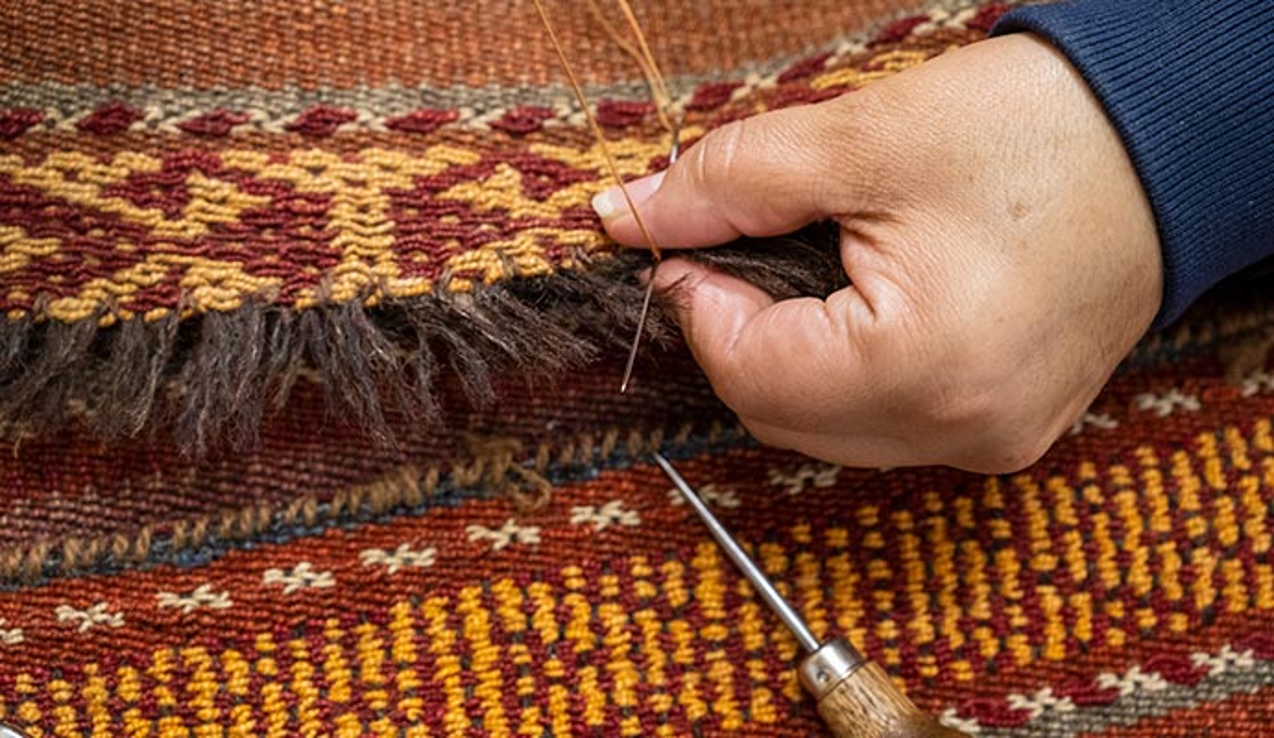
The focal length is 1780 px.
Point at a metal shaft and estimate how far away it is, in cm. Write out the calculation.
Location: (743, 561)
Edges: (656, 452), (817, 650)
Span in the image = √((817 − 656)² + (650 − 452)²) = 255 px
Actual span ≈ 4.9 cm
Depth = focal length × actual span ÷ span in the image = 1780 × 4.9 ÷ 255 = 34.2 cm
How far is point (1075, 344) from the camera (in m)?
0.317
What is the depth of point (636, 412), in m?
0.356
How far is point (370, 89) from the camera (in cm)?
35.5
